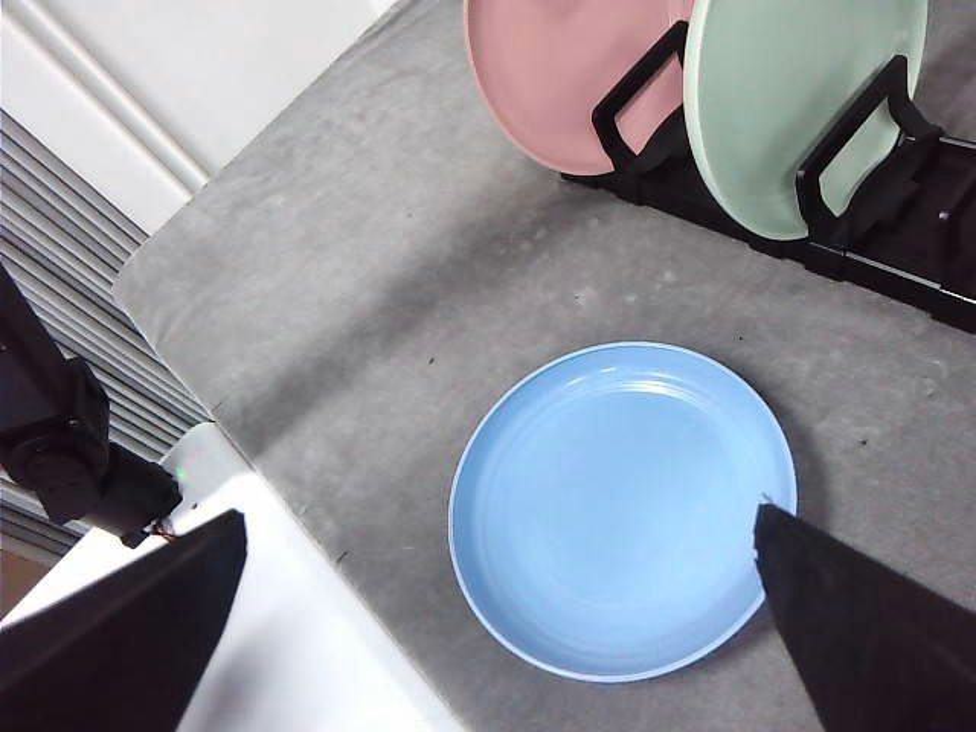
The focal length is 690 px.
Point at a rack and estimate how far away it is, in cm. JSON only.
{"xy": [903, 240], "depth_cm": 41.3}
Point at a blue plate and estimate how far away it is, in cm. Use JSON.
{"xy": [612, 484], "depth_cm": 41.0}
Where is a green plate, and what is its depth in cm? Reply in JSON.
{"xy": [773, 67], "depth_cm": 38.5}
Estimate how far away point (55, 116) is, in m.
1.276
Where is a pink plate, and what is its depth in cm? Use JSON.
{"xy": [546, 57], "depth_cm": 51.0}
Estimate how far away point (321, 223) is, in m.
0.698
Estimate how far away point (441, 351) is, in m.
0.536
